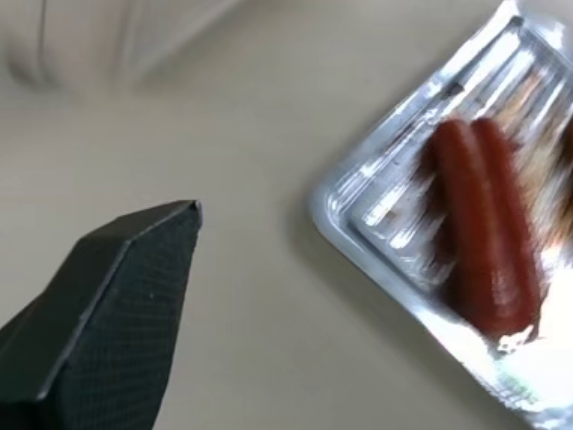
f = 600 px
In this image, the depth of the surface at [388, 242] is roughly 207 millimetres.
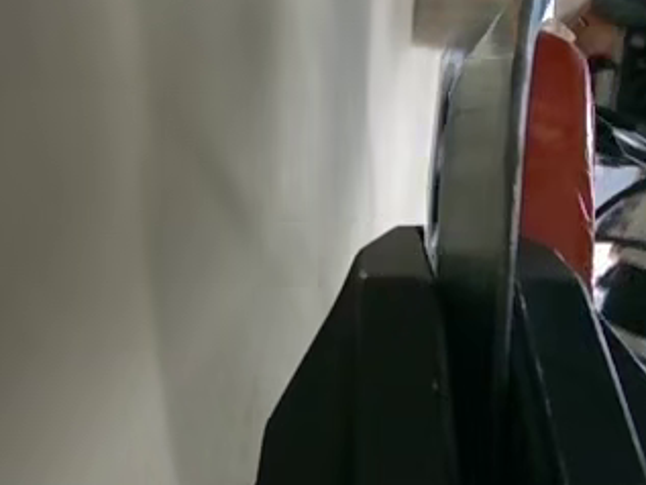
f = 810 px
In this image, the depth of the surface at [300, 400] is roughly 67 millimetres.
